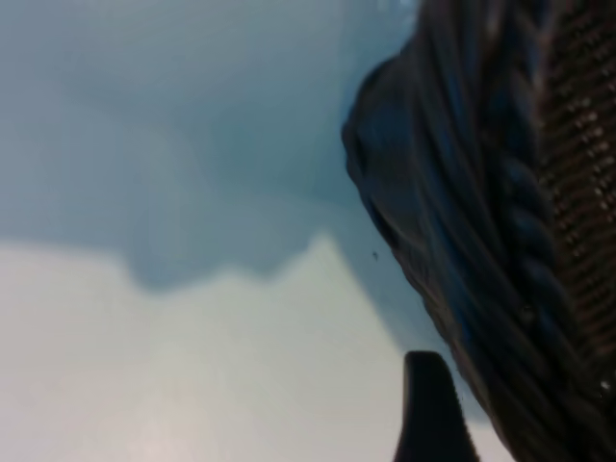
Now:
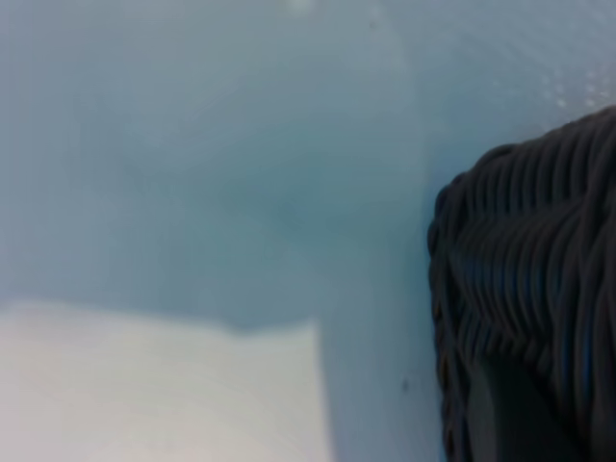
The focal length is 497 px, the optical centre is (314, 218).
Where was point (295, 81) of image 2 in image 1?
out of view
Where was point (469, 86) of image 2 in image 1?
out of view
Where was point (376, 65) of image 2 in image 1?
out of view
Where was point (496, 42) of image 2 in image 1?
out of view
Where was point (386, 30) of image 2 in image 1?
out of view
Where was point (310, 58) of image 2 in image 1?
out of view
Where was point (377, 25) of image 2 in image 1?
out of view
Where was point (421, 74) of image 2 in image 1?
out of view
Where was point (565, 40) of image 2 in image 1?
out of view
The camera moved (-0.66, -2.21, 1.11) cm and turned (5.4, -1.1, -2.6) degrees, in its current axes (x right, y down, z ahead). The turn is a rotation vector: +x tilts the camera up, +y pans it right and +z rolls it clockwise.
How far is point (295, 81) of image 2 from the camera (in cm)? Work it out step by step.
In image 1: out of view, so can't triangulate
Depth ≈ 10.5 cm
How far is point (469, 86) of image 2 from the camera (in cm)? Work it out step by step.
In image 1: out of view, so can't triangulate
Depth ≈ 11.9 cm
